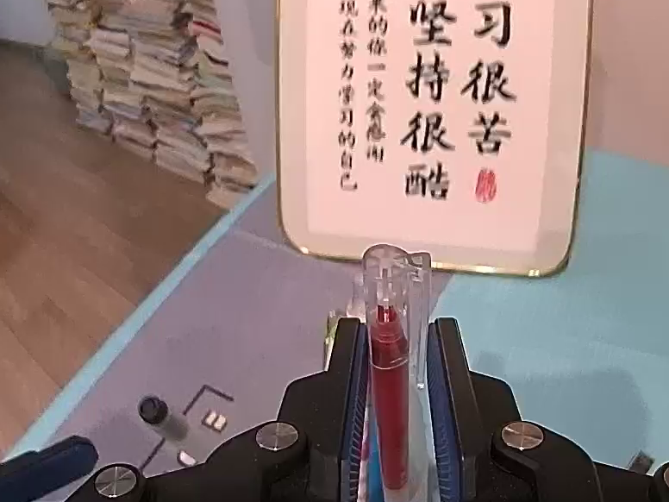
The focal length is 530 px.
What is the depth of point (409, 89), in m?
0.31
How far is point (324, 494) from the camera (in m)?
0.07
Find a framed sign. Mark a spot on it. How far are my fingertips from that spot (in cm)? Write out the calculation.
Where the fingertips would meet: pixel (400, 343), depth ≈ 12.9 cm
Framed sign: pixel (431, 6), depth ≈ 29.7 cm
Ahead = object depth − fingertip depth = 29.7 − 12.9 = 16.8 cm
Right of the fingertips ≈ 2.0 cm
Down from the fingertips ≈ -14.8 cm
Distance = √(ahead² + right² + down²) = √(16.8² + 2.0² + (-14.8)²) = 22.5 cm
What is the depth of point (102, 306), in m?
0.98
